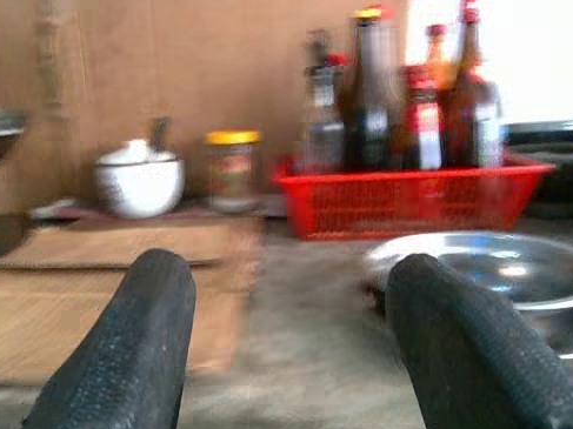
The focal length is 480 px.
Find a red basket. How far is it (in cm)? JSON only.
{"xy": [371, 205], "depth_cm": 55.5}
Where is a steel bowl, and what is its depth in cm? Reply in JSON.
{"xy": [546, 275], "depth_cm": 35.4}
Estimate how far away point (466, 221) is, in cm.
56.1
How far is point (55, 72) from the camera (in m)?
0.776
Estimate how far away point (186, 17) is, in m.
0.730
